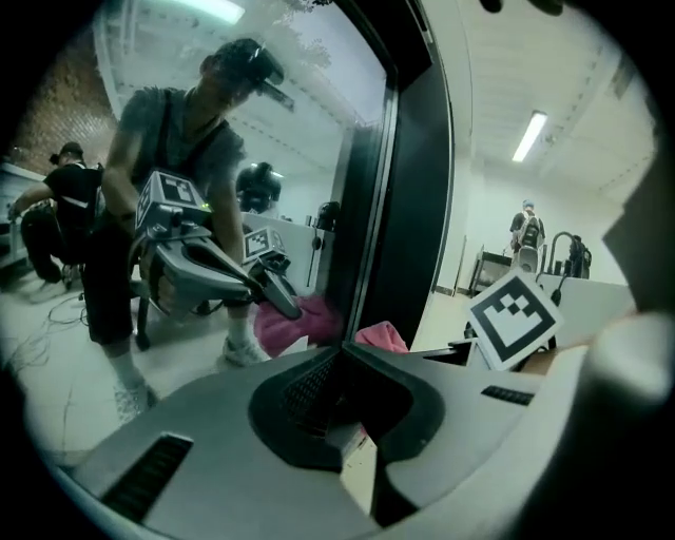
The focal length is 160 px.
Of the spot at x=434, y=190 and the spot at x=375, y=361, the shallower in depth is the spot at x=375, y=361.
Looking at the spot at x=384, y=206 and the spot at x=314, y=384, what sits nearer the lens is the spot at x=314, y=384.
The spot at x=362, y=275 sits 0.271 meters from the camera.
